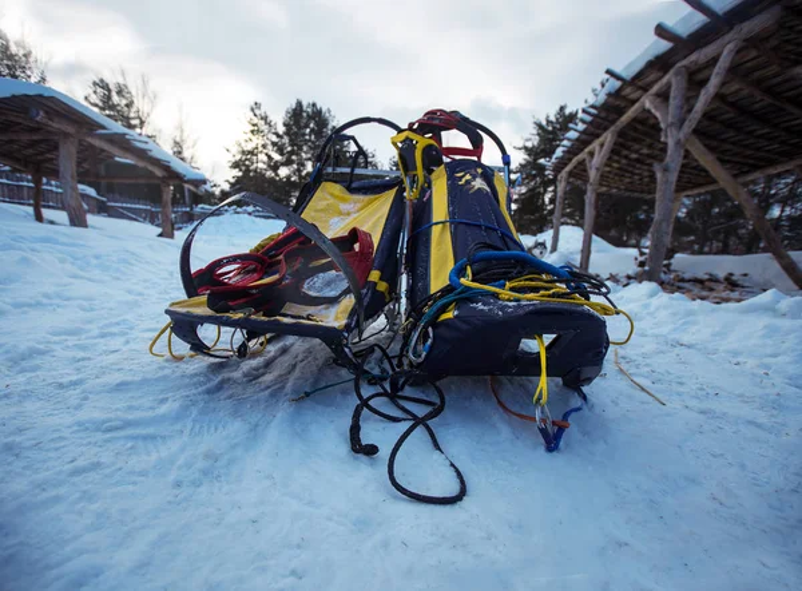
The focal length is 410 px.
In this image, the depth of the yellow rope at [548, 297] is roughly 946 millimeters.
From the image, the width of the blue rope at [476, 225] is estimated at 9 millimeters.
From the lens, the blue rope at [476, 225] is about 1197 millimeters away.
